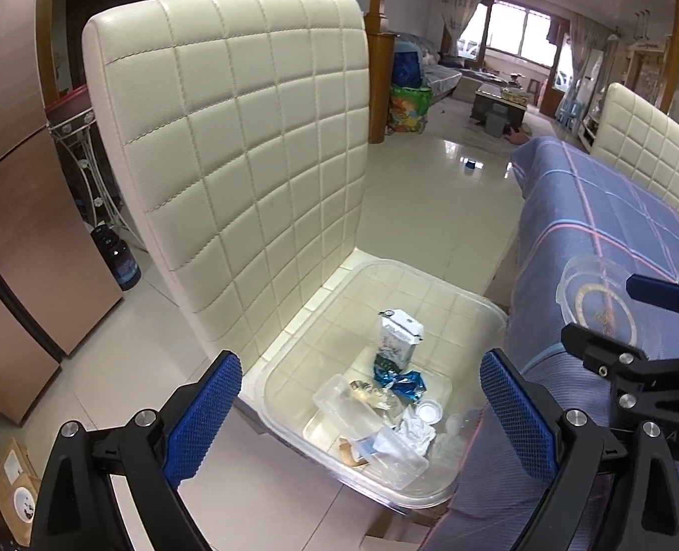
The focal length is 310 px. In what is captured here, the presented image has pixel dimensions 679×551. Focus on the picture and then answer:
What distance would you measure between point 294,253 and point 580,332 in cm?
38.7

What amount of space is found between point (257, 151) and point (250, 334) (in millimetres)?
249

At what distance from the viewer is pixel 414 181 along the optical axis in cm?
179.6

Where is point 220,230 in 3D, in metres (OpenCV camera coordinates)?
(-0.121, -0.045, 0.295)

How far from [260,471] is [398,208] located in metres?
1.366

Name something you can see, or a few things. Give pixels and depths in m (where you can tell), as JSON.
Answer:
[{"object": "clear plastic bin", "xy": [482, 307]}, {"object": "blue wrapper", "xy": [402, 382], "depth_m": 0.419}, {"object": "white carton", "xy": [399, 339], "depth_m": 0.400}]

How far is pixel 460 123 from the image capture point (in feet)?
9.169

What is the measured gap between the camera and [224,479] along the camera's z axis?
0.690m

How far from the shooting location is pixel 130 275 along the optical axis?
1147 mm

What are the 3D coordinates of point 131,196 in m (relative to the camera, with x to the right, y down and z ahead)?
(-0.172, -0.063, 0.204)

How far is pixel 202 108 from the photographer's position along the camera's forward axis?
0.732 ft

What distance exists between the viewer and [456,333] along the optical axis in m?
0.486

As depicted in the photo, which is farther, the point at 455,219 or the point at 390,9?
the point at 390,9

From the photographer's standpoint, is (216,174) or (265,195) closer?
(216,174)

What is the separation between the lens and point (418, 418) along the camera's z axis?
39.5 cm

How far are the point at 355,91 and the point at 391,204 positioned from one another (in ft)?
4.089

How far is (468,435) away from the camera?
0.373 meters

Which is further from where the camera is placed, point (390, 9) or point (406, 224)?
point (390, 9)
